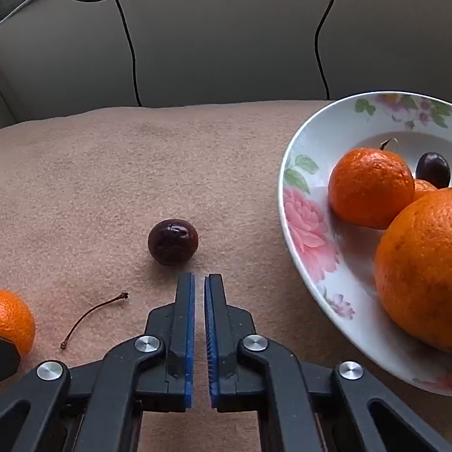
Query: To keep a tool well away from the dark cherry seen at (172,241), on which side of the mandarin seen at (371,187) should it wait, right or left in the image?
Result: Right
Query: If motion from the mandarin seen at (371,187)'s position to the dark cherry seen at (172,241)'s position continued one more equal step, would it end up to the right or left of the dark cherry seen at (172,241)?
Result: Left
